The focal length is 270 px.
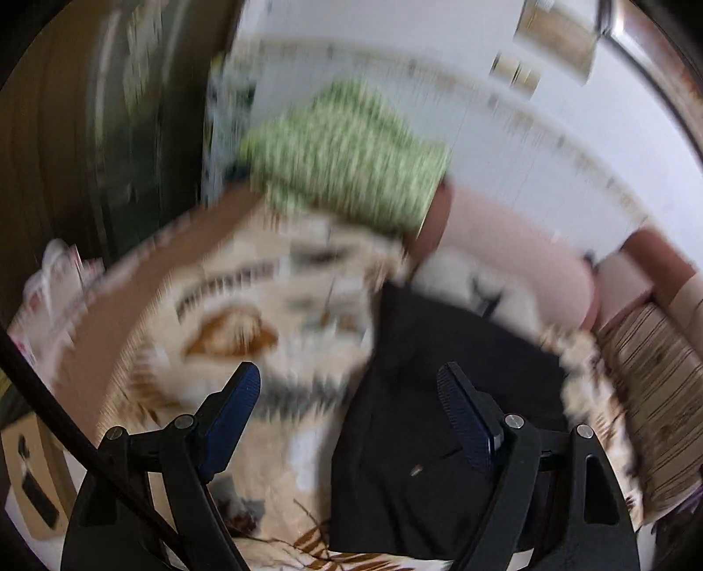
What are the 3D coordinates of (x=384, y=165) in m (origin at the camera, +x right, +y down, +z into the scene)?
(0.081, -0.304, 0.590)

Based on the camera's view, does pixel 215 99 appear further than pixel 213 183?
No

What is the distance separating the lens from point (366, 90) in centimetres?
70.9

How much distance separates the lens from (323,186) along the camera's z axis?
2.060 feet

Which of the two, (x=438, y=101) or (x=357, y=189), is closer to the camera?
(x=357, y=189)

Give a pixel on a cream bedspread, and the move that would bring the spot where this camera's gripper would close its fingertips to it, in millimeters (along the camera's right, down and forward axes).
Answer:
[246, 307], offset (-172, -10, 295)

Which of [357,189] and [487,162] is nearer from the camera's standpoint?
[357,189]

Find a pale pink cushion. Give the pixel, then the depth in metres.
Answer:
(519, 245), 0.694 metres

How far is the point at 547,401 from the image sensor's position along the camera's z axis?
344mm

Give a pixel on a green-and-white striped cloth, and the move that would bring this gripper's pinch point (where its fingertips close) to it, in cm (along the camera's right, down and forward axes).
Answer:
[346, 158], offset (-0.8, -35.9, 46.6)

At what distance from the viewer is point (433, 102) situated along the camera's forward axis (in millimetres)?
723

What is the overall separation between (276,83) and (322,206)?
624 millimetres

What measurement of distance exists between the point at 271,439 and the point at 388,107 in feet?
3.12

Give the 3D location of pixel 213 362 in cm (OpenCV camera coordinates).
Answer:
(-18.9, 9.6, 33.0)

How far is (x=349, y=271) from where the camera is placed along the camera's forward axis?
59.1 cm

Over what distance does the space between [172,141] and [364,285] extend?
84.7 cm

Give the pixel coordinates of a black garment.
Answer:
(407, 410)

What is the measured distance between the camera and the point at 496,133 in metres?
0.72

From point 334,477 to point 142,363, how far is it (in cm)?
29.5

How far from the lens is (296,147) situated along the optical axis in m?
0.61

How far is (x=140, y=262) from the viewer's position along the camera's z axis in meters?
0.41

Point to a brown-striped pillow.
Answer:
(650, 395)
